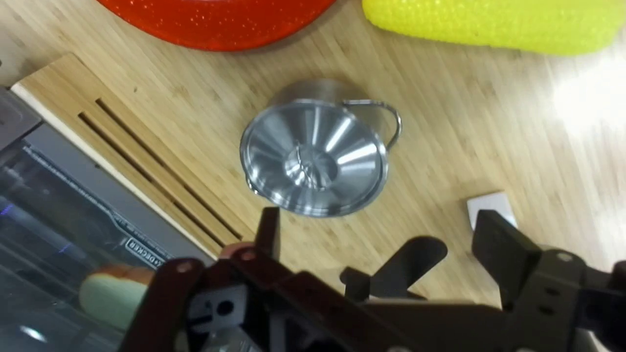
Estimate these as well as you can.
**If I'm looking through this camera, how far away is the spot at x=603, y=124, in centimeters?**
29.1 centimeters

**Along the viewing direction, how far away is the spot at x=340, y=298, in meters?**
0.088 meters

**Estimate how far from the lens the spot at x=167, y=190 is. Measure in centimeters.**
36.7 centimeters

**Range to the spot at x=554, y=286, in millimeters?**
93 millimeters

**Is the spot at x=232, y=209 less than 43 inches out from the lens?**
Yes

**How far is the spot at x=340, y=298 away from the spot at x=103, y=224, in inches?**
13.1 inches

